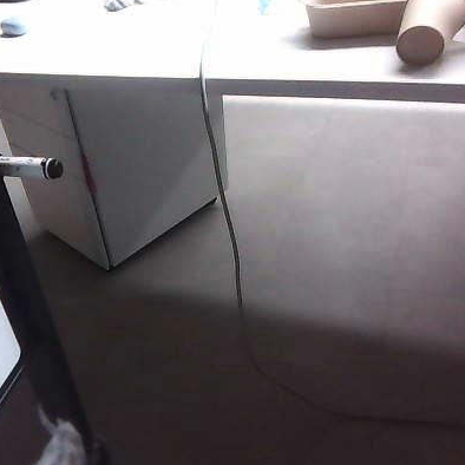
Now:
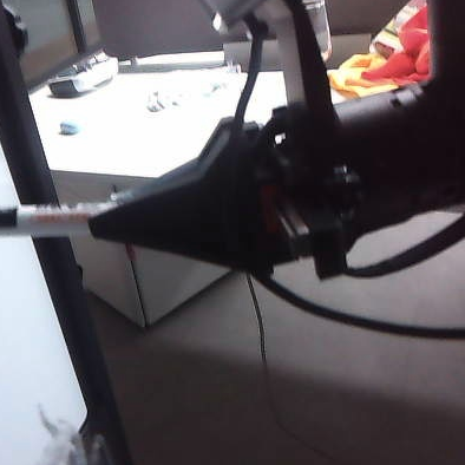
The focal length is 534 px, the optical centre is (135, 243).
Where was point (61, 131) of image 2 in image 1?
[3, 33]
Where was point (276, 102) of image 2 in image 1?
out of view
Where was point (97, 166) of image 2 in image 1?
[43, 67]
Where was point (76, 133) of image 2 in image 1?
[21, 35]
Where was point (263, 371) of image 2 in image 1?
[238, 313]
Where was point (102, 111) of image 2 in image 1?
[52, 12]
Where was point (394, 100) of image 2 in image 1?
moved
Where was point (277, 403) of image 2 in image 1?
[251, 344]
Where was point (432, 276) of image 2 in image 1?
[413, 210]
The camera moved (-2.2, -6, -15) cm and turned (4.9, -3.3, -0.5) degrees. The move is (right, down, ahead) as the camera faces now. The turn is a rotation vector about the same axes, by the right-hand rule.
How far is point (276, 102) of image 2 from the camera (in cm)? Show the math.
In image 1: out of view, so can't triangulate
Depth ≈ 117.9 cm
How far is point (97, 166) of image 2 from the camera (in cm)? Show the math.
In image 1: (43, 67)
Lens distortion: small
Corrected for the turn = (43, 67) rotated by (-4.9, 3.3, 0.5) degrees = (78, 117)
Disparity in y = 117 − 166 = -49 px
Pixels from centre = 117 − 243 = -126 px
Depth = (focal length × move down − pixels from centre × move ahead) ÷ disparity = (534 × (-6) − (-126) × (-15)) ÷ (-49) = (-3204 − 1890) ÷ (-49) = -5094 ÷ (-49) = 104.0 cm
